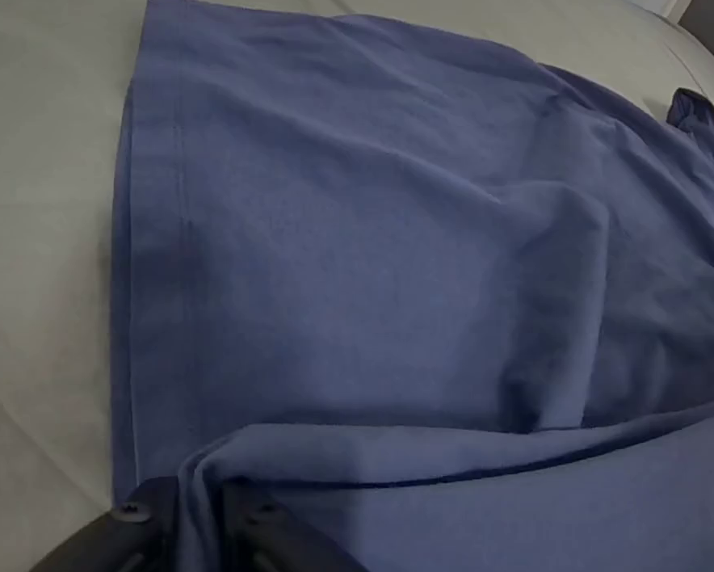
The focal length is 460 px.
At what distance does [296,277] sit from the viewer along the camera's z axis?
145 millimetres

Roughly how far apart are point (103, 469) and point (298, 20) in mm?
218

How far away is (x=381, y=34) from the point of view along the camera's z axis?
226mm

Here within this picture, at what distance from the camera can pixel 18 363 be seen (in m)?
0.102

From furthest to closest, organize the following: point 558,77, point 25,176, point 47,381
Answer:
point 558,77, point 25,176, point 47,381

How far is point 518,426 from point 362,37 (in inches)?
7.53

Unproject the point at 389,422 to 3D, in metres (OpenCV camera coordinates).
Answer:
(0.011, 0.039, 0.133)

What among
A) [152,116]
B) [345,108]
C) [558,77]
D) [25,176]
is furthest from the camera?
[558,77]

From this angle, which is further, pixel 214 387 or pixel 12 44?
pixel 12 44

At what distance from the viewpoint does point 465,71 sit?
0.807 ft

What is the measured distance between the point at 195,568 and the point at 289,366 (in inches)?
2.47

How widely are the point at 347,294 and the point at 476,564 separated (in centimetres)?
9.2

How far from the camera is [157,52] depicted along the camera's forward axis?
0.169m

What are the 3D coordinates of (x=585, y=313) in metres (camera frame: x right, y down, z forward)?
(0.084, 0.009, 0.158)

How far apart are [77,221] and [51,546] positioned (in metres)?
0.102

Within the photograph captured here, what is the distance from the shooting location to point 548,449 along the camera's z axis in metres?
0.140

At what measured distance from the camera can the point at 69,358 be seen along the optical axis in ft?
0.359

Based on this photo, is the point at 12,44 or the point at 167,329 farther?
the point at 12,44

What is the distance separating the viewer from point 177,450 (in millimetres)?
108

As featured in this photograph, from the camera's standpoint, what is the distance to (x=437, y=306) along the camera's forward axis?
0.526ft

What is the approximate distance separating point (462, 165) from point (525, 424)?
11.3cm

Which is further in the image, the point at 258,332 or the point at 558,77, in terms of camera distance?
the point at 558,77

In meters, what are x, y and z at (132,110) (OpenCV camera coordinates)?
(-0.083, -0.070, 0.153)
